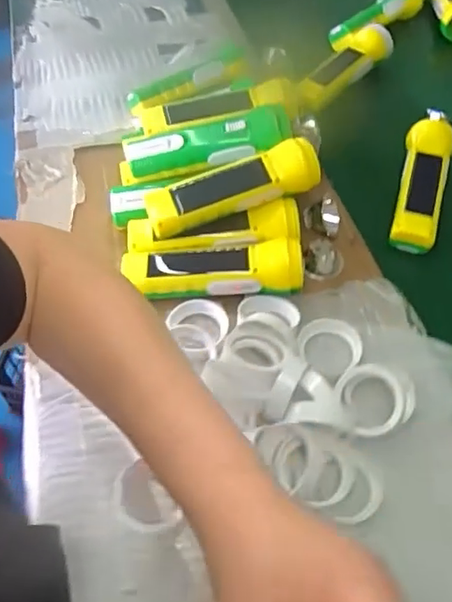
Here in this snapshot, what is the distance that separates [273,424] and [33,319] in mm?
185

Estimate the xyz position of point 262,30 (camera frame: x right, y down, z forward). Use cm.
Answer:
(9.0, -66.9, 133.0)

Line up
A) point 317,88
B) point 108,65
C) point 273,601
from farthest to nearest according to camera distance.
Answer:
point 108,65 → point 317,88 → point 273,601

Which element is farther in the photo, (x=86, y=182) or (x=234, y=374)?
(x=86, y=182)

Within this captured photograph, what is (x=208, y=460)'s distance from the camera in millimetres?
282

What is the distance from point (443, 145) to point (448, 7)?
31.0cm

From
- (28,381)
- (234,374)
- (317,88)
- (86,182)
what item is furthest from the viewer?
(317,88)

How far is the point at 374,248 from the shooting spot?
0.580m

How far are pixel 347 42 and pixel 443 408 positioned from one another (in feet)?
1.752

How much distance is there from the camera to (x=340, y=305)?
51.4cm

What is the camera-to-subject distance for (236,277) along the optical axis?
1.611 feet

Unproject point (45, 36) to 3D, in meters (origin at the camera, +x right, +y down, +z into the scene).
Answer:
(-0.257, -0.377, 0.761)

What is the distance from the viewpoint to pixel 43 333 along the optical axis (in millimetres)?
358

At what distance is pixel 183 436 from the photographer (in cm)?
29.0

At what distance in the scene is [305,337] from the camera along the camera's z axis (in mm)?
474

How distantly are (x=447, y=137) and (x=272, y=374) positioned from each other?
375 millimetres

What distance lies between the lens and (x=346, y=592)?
0.232 meters

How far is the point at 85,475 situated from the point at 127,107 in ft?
1.445

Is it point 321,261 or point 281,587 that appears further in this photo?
point 321,261

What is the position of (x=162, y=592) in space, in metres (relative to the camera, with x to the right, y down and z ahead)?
(-0.042, 0.190, 0.373)

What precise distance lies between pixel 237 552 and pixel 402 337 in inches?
11.46

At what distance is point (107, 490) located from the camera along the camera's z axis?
0.406 metres

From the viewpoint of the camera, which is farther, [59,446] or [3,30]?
[3,30]
